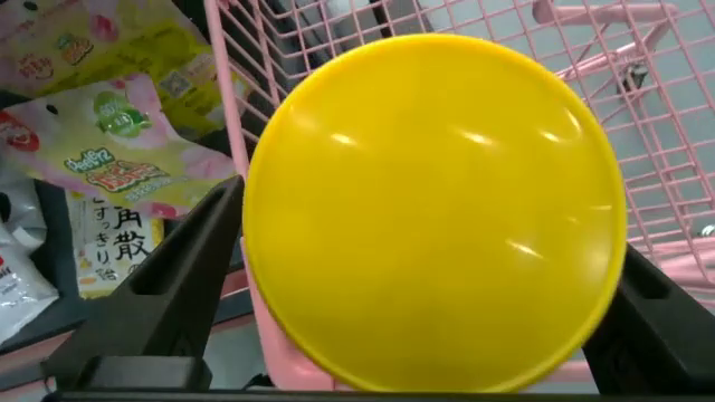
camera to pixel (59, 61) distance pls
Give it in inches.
From the lens, pixel (59, 61) is about 12 inches away.
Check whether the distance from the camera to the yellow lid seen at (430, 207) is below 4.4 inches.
Yes.
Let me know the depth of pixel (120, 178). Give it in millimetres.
Looking through the camera, pixel (120, 178) is about 309 millimetres away.
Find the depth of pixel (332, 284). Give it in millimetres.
Pixel (332, 284) has a depth from the camera of 66 millimetres.
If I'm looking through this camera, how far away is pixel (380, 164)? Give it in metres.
Pixel (380, 164) has a depth from the camera of 0.07 metres.
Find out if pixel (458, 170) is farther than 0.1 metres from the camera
No.
